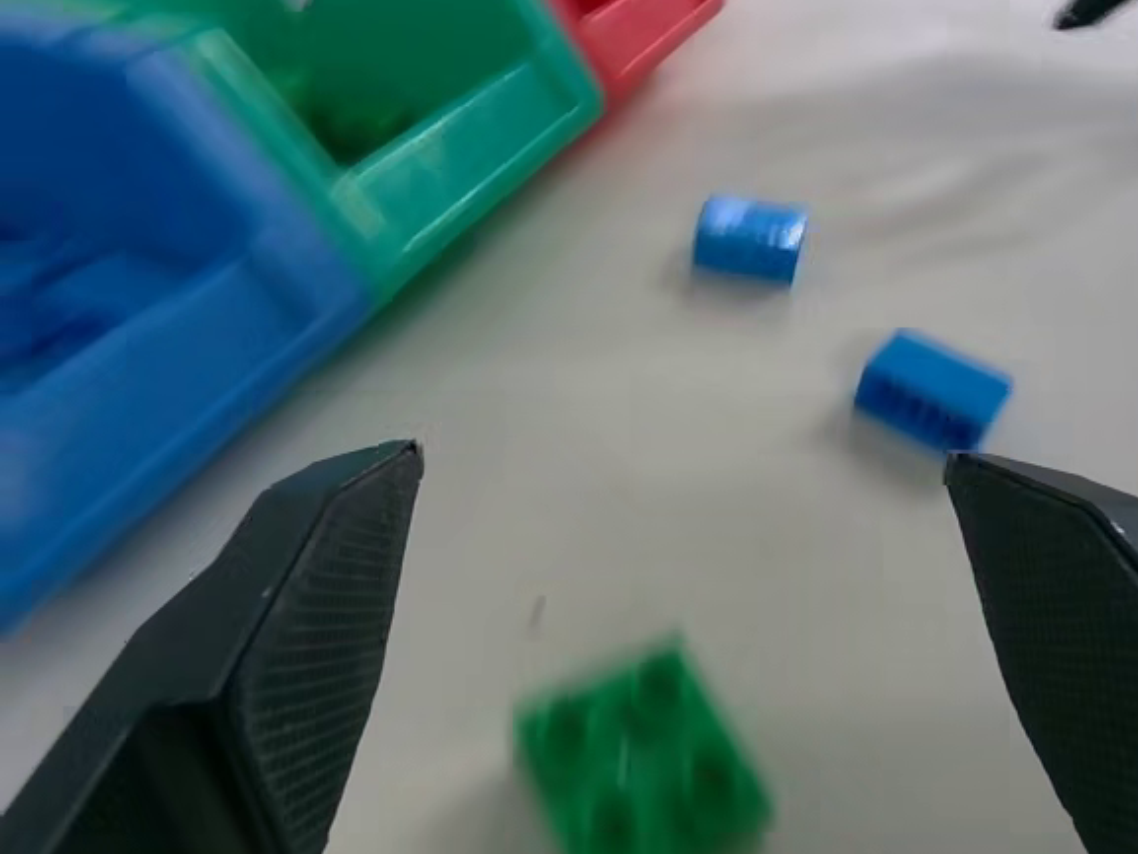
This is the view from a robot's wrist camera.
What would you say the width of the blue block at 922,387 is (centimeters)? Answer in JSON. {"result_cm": 3.1}
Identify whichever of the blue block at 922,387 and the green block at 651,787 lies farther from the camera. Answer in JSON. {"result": "blue block"}
